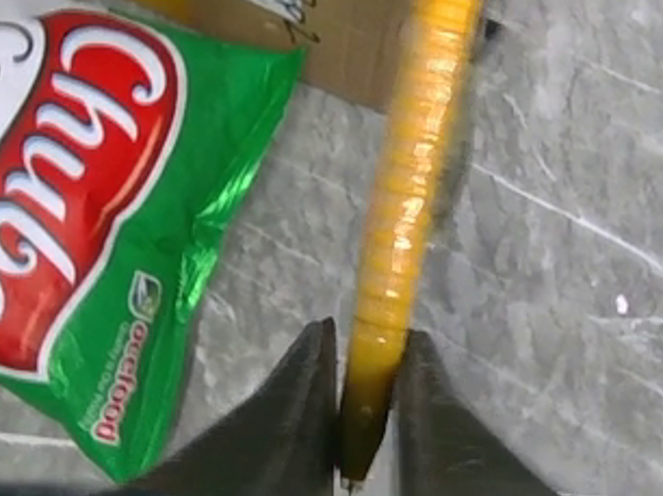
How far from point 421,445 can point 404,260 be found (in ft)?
0.120

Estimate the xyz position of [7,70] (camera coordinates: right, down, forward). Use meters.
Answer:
(-0.109, -0.060, 0.298)

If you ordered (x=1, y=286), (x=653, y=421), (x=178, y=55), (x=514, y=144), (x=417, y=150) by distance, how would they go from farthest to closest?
(x=514, y=144) → (x=653, y=421) → (x=178, y=55) → (x=1, y=286) → (x=417, y=150)

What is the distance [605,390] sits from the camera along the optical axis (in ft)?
1.170

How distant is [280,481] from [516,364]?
28.9 centimetres

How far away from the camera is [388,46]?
318mm

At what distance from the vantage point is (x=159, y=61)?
314 millimetres

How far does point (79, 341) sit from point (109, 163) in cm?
6.1

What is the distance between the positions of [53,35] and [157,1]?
8.4 centimetres

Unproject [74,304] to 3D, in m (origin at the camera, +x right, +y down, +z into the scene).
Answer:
(-0.086, 0.019, 0.294)

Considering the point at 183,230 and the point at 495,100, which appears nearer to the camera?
the point at 183,230

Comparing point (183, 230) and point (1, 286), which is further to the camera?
point (183, 230)

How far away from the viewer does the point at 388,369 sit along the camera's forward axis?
12.5 centimetres

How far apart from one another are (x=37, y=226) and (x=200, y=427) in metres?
0.108

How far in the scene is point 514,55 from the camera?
1.290ft

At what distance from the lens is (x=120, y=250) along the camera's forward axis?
30.3cm

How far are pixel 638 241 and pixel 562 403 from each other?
0.271 ft

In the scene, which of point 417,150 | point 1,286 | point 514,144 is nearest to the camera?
point 417,150

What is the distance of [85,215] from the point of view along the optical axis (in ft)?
0.967

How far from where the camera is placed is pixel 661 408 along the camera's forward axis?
0.355 metres

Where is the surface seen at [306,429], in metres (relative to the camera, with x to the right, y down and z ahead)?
(-0.003, 0.021, 0.099)

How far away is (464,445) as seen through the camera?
9.2 cm

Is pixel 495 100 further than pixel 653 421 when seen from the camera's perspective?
Yes
